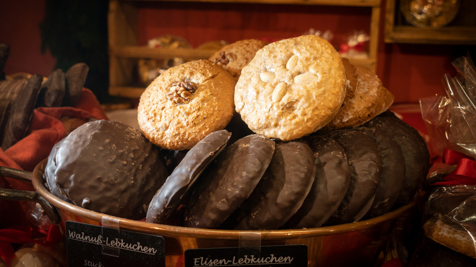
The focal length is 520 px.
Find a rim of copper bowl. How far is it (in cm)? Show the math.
Position in the image: (205, 232)
Edge pixels: (38, 192), (410, 208)
Size in the image = sqrt((410 - 38)**2 + (208 - 192)**2) = 372 px
True size ~ 28.0 cm
Distance from the camera = focal length * true size / size in the image = 520 * 28.0 / 372 = 39.1 cm
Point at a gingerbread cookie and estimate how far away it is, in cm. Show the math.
Position in the image: (107, 169)
Edge pixels: (48, 160), (165, 178)
Size in the image = sqrt((165 - 48)**2 + (178 - 160)**2) = 118 px
True size ~ 10.2 cm
Distance from the camera = focal length * true size / size in the image = 520 * 10.2 / 118 = 44.9 cm
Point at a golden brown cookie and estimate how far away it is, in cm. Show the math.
Position in the image: (291, 88)
Edge pixels: (243, 119), (338, 56)
Size in the image = sqrt((338 - 243)**2 + (119 - 56)**2) = 114 px
True size ~ 10.1 cm
Distance from the camera = focal length * true size / size in the image = 520 * 10.1 / 114 = 46.1 cm
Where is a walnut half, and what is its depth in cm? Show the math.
Position in the image: (182, 92)
Edge pixels: (167, 97), (196, 86)
Size in the image = sqrt((196 - 167)**2 + (97 - 86)**2) = 31 px
True size ~ 3.0 cm
Distance from the camera = focal length * true size / size in the image = 520 * 3.0 / 31 = 50.3 cm
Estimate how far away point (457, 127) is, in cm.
49.1
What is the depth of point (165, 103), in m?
0.50
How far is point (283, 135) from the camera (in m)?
0.45
